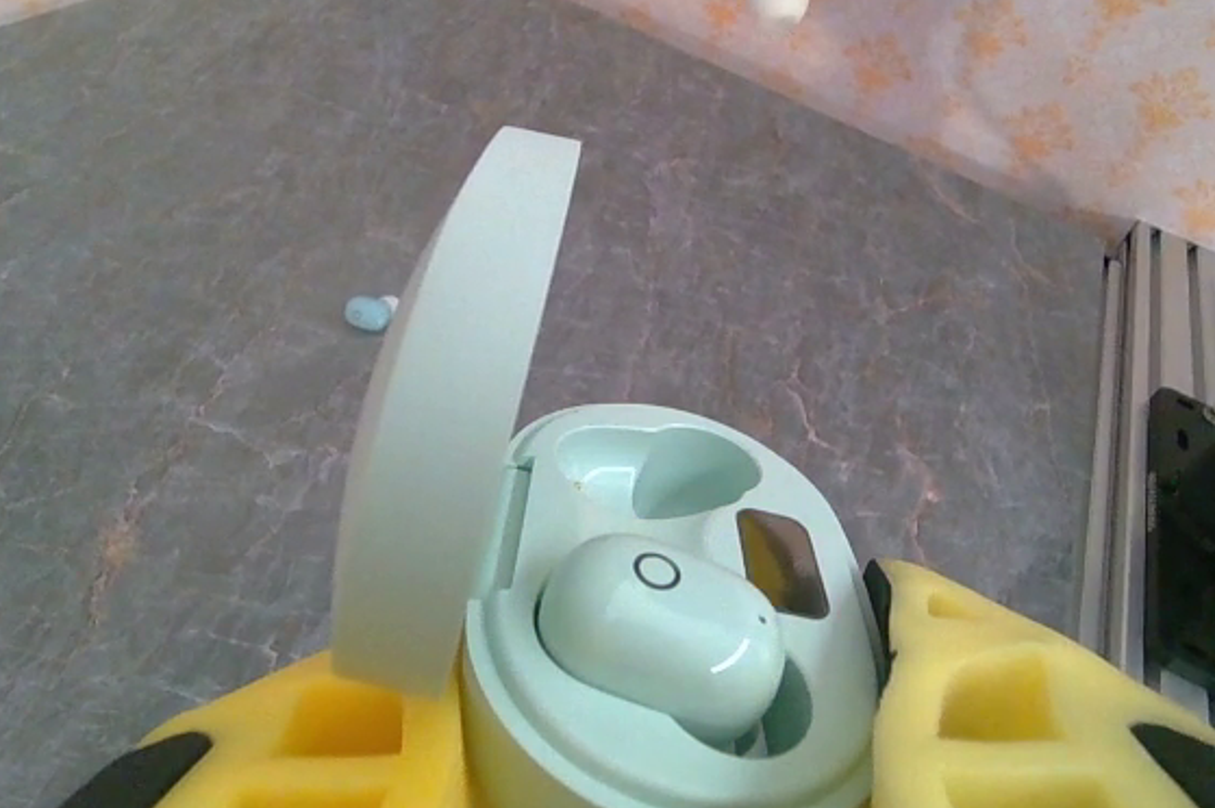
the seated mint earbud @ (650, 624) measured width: 0.5 inches.
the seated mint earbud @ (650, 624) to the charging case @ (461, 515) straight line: 0.7 inches.
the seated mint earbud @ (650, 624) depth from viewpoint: 2.7 inches.
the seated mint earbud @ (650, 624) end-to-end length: 0.8 inches.
